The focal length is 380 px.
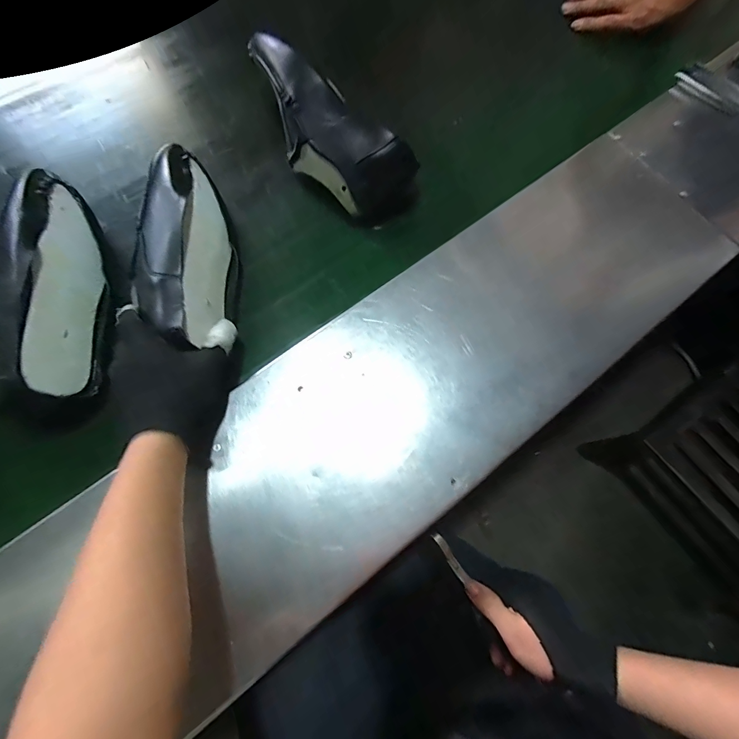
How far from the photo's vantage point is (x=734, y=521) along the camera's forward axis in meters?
0.810

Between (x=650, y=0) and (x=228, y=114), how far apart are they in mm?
646

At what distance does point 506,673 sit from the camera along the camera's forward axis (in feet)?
1.265

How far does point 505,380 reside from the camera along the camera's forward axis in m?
0.403

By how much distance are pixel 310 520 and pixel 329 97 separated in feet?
1.572

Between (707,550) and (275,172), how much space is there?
1331 millimetres

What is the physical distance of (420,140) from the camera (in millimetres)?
1330

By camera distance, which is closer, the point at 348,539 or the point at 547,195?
the point at 348,539

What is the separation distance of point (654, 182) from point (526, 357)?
0.293 meters

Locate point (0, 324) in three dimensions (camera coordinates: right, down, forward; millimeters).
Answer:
(-347, -43, 359)

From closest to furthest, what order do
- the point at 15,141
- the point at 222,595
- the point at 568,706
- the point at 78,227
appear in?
1. the point at 222,595
2. the point at 568,706
3. the point at 78,227
4. the point at 15,141

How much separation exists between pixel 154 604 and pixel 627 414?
4.073 ft

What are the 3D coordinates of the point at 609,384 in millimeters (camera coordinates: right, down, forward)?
(716, 46, 1135)

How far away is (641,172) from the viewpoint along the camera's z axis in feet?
1.591

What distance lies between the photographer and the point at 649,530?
3.457 feet

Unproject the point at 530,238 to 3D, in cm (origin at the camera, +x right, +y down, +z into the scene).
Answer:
(19.4, -15.8, 46.1)

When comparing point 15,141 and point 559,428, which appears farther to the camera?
point 559,428

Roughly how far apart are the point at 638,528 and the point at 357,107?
162.2 cm

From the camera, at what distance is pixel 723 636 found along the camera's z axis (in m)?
0.957

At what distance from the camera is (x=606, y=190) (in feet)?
1.564

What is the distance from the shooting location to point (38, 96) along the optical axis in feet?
1.854

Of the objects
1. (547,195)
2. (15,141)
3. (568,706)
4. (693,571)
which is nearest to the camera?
(568,706)
